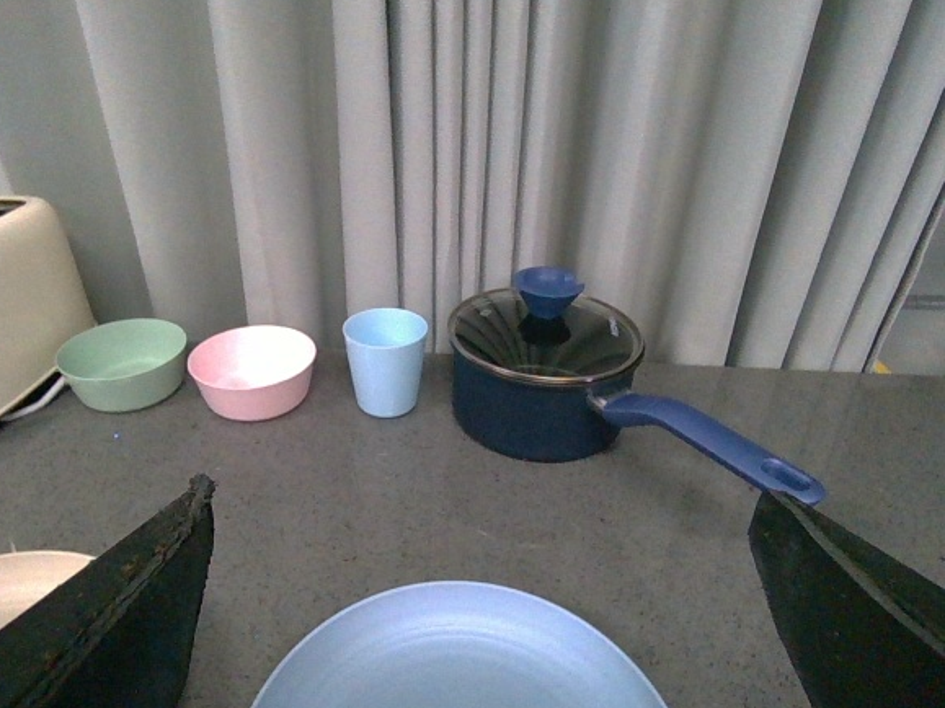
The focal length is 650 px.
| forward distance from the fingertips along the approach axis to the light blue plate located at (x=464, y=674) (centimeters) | 15.5 |
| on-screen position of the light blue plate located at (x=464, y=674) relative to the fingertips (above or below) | below |
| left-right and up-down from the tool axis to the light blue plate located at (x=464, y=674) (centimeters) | right: 1.5, then down: 27.1 |
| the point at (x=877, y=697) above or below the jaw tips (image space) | below |
